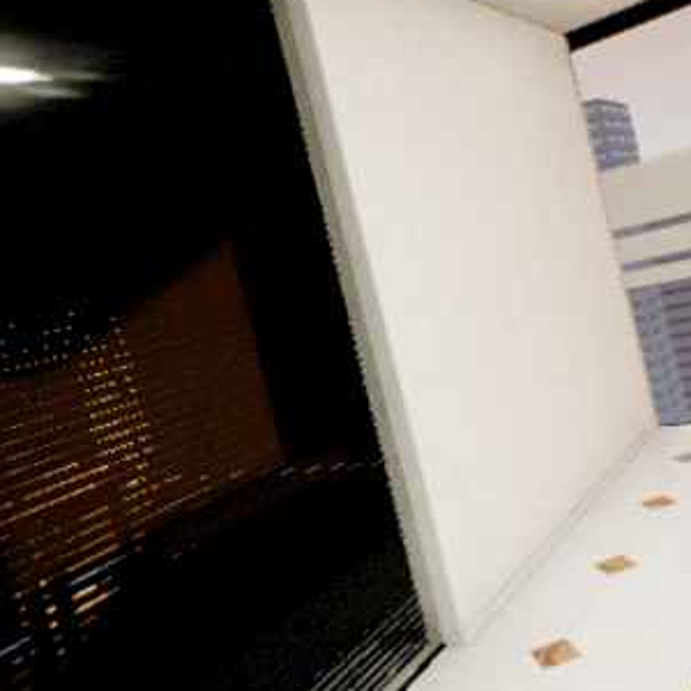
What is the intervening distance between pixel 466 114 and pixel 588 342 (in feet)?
5.67

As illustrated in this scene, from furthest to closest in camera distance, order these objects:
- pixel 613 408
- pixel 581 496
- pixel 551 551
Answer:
pixel 613 408 > pixel 581 496 > pixel 551 551

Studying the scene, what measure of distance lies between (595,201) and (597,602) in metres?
3.04

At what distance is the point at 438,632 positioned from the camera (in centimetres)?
317

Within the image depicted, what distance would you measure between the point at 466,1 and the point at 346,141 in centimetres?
170

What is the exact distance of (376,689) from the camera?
2981mm

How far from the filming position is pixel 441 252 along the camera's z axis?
11.2 ft

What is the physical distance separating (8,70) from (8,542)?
50.7 inches

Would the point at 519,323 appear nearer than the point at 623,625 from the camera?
No

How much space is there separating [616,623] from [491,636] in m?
0.51

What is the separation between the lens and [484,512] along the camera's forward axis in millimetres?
3379

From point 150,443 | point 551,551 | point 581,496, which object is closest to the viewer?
point 150,443

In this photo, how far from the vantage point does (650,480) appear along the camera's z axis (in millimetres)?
4367

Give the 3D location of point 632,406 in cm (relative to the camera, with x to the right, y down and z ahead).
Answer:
(203, 42, 508)

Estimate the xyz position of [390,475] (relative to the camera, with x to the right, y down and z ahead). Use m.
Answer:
(0.20, 0.54, 3.16)

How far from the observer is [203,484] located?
244 cm

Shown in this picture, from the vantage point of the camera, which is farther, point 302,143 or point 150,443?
point 302,143

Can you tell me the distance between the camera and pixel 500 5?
4288 millimetres

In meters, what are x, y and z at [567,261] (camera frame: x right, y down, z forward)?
(1.44, -0.55, 4.59)

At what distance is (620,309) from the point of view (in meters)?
5.22

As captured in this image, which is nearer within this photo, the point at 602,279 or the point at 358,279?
the point at 358,279

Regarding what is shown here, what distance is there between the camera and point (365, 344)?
3.10 meters

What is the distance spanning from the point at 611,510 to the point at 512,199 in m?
1.83
